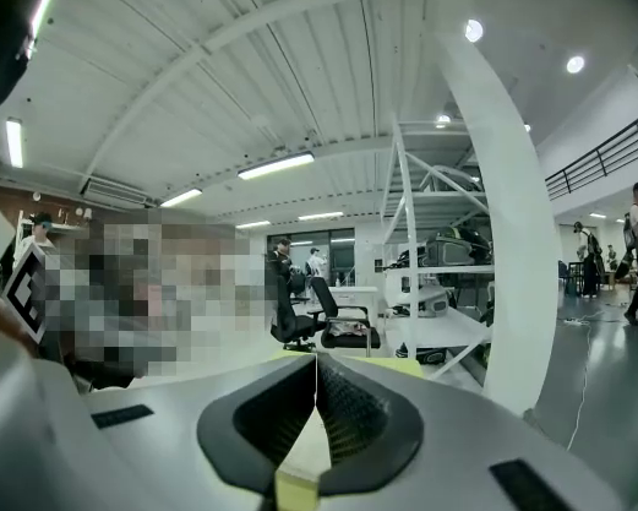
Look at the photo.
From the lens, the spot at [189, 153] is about 2.3 meters away.
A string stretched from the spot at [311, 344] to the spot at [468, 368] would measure 1.6 meters.
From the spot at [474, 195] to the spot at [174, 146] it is 3.5 meters.
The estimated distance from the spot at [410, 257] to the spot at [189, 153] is 3.3 meters.
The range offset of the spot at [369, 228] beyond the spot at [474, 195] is 4.3 meters.
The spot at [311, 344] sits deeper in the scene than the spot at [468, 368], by 1.0 meters.
